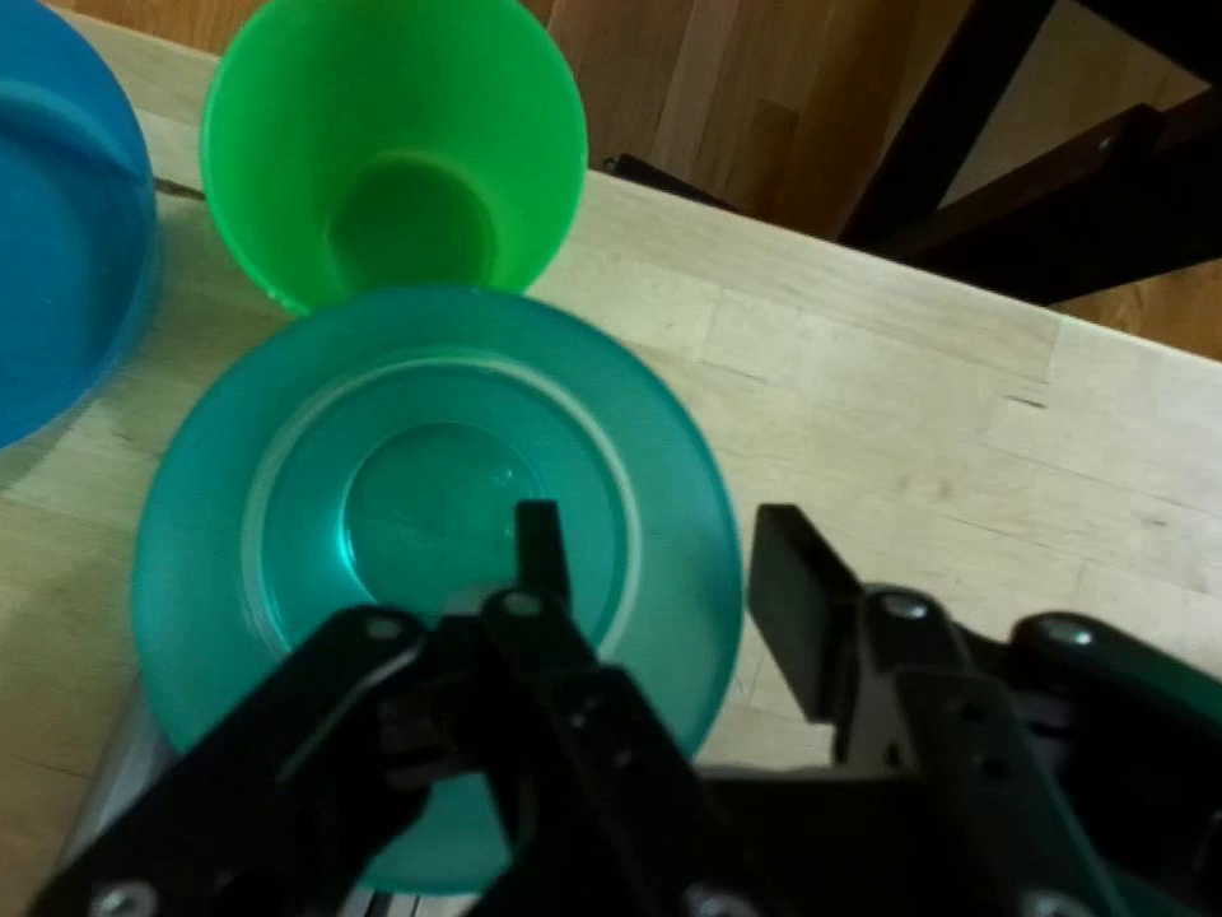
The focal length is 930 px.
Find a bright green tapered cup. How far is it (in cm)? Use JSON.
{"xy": [396, 119], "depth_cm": 24.6}
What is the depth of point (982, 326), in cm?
27.7
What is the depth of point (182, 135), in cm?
26.7
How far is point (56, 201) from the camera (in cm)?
26.5
